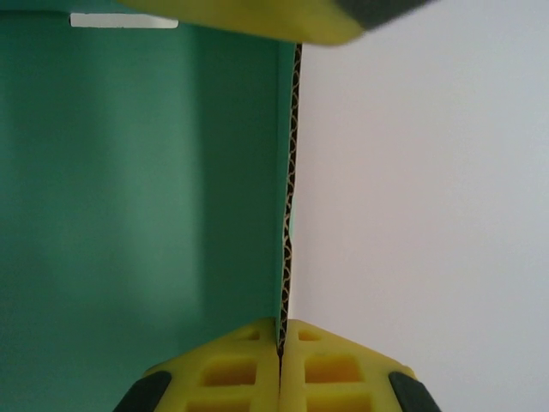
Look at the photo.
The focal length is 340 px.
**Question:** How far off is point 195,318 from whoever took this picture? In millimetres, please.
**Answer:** about 106 mm

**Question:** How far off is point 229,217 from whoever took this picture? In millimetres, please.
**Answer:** about 103 mm

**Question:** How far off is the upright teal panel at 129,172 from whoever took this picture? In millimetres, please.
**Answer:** about 100 mm

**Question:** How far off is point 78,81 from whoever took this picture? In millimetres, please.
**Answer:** about 95 mm

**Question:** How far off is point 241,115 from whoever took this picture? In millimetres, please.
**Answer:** about 99 mm

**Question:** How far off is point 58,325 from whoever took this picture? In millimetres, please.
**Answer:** about 106 mm

